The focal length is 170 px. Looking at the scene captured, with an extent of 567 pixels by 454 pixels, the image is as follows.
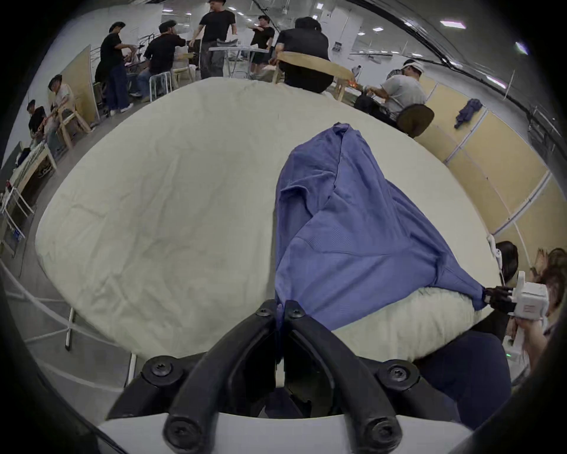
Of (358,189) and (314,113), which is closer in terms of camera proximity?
(358,189)

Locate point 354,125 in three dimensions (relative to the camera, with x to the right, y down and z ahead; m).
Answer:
(0.271, -0.392, 0.527)

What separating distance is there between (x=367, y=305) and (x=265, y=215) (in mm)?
160

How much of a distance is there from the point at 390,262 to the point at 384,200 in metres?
0.096

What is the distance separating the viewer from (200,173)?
224 mm

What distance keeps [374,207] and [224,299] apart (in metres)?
0.230

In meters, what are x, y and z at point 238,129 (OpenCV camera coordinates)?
(-0.097, -0.209, 0.312)

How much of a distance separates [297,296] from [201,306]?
3.64 inches

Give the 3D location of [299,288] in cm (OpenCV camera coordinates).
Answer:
(1.5, 5.7, 15.0)

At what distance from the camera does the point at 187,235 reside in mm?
171

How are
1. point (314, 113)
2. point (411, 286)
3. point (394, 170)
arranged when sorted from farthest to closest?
point (314, 113) → point (394, 170) → point (411, 286)

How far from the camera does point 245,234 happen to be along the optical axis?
7.45 inches

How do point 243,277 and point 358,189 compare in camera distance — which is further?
point 358,189

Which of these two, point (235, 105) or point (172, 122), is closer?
point (172, 122)

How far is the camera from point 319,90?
95.6cm

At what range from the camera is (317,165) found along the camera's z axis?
25.3 cm

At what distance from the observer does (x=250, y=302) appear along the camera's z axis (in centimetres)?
15.1

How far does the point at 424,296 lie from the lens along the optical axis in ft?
0.634

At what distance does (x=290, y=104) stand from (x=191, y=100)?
33.7 cm

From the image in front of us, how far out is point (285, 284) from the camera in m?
0.146

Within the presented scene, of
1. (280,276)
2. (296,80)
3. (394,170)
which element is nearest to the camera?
(280,276)

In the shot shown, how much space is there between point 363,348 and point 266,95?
0.760 metres

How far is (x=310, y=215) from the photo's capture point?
0.204m
